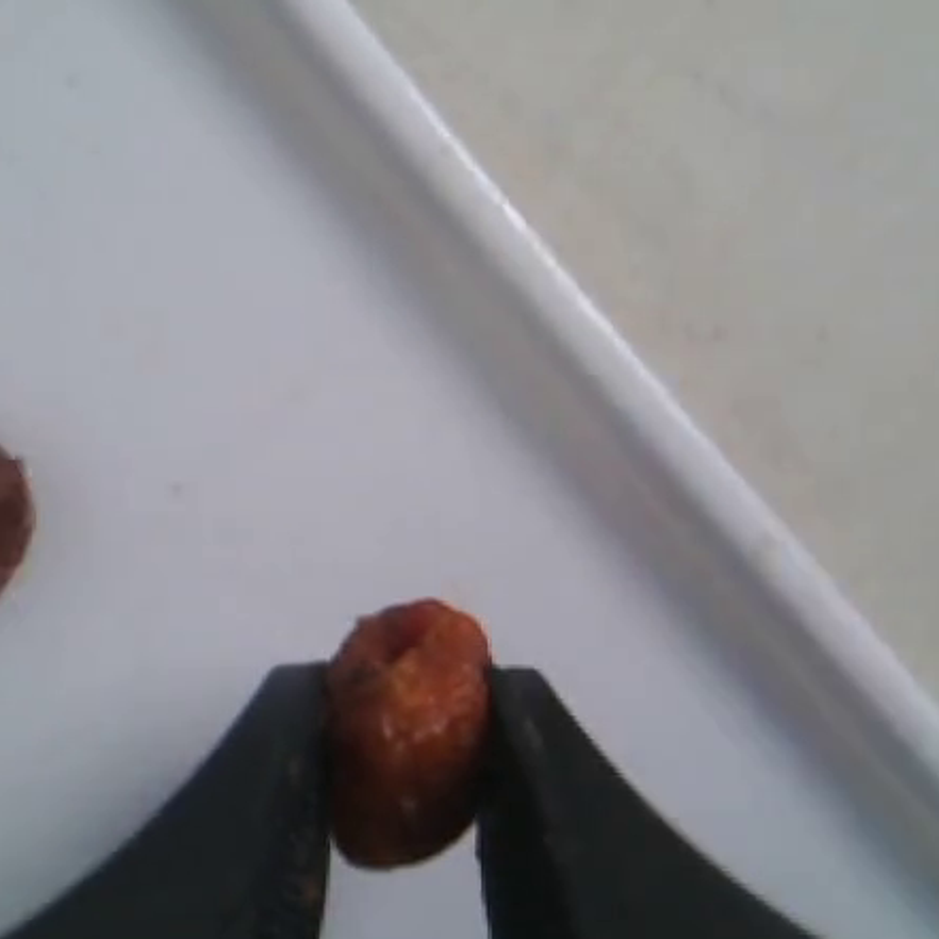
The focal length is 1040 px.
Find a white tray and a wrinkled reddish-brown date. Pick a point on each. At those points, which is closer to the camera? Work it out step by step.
White tray: pixel (167, 243), depth ≈ 14.7 cm
Wrinkled reddish-brown date: pixel (409, 671), depth ≈ 10.7 cm
Compare the depths: 10.7 < 14.7
Closer: wrinkled reddish-brown date
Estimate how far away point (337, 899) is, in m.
0.164
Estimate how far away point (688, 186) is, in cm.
14.0
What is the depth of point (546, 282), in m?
0.143
